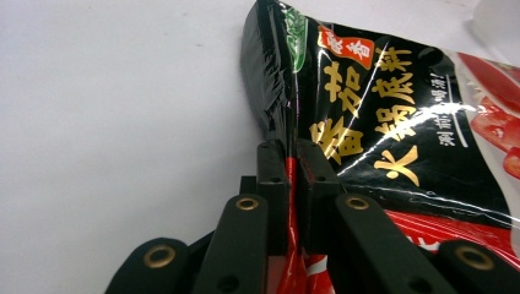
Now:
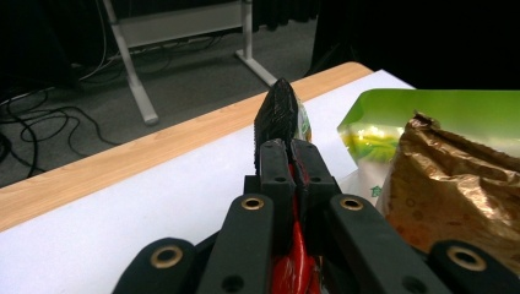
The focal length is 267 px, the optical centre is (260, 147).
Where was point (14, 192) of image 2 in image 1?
out of view
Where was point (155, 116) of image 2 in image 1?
out of view
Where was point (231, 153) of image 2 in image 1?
out of view
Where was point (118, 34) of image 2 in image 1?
out of view
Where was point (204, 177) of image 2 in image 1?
out of view
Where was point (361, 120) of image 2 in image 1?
out of view
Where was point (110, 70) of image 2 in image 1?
out of view
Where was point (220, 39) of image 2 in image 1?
out of view
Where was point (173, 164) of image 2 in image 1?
out of view
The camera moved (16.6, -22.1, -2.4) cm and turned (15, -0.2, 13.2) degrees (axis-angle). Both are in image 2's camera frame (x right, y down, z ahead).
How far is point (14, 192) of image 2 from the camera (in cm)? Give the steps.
Same point in image 1: out of view, so can't triangulate
Depth ~ 34.6 cm
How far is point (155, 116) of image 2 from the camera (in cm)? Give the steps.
Same point in image 1: out of view, so can't triangulate
Depth ~ 134.9 cm
